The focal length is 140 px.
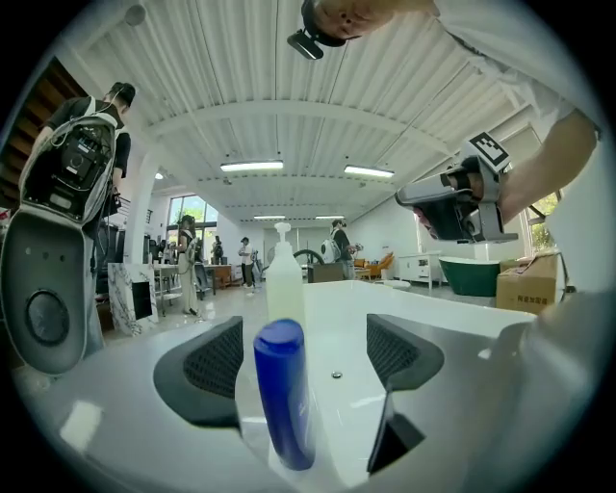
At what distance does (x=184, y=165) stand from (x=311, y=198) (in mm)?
3602

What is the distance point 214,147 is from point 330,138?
2.090 metres

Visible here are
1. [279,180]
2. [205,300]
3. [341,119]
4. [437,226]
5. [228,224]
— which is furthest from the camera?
[228,224]

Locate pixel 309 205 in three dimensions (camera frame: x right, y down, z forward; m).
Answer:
(0.022, -1.426, 4.991)

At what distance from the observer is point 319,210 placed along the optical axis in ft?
16.576

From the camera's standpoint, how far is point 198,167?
2445 mm

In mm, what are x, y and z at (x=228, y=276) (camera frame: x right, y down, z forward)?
(-2654, 1021, 4401)

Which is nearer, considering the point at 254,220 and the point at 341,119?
the point at 341,119

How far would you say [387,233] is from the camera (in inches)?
180.10

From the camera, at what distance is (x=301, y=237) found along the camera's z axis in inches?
196.76

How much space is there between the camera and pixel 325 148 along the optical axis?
2.449m

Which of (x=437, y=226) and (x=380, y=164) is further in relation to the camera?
(x=380, y=164)

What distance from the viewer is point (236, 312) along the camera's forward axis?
6.931ft

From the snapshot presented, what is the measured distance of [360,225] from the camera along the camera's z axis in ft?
19.464

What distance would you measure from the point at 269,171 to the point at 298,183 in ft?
2.661

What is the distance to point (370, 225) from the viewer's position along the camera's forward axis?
5417 millimetres

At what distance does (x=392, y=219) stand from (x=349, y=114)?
3.664 m
